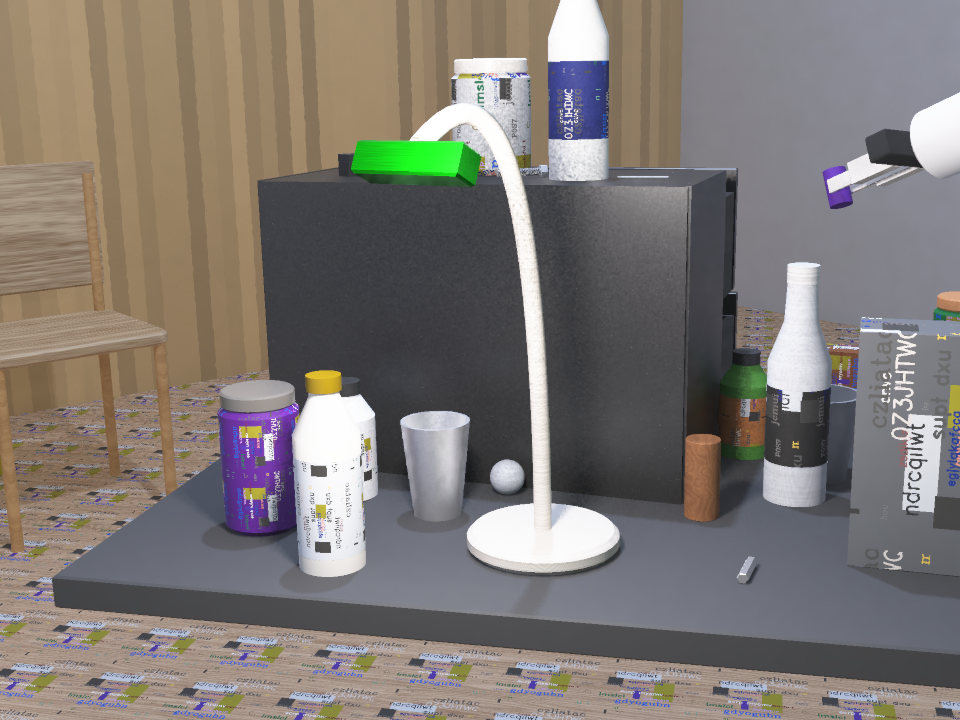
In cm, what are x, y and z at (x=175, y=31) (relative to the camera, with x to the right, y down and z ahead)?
(-101.9, -109.9, 399.1)

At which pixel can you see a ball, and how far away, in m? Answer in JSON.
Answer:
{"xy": [507, 476], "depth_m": 1.183}

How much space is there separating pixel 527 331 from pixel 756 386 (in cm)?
37.5

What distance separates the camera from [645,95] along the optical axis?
211.89 inches

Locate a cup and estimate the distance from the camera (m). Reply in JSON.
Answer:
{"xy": [436, 462], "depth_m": 1.112}

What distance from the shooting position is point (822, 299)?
5.082 m

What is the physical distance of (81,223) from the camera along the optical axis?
3092 mm

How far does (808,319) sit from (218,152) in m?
3.345

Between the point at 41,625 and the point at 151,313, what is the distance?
189.2 centimetres

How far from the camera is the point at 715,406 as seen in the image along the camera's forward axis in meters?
1.299

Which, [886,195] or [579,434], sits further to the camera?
[886,195]

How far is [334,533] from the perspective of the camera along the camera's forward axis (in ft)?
3.288

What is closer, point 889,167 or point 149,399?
point 889,167

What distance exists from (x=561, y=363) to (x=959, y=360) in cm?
37.7

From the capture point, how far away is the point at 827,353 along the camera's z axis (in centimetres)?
113.1

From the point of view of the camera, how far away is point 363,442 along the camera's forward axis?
1.179 metres

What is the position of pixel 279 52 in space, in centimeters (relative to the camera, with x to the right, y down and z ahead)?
(-71.2, -109.3, 423.7)

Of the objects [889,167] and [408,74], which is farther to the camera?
[408,74]

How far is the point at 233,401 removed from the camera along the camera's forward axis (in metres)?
1.074
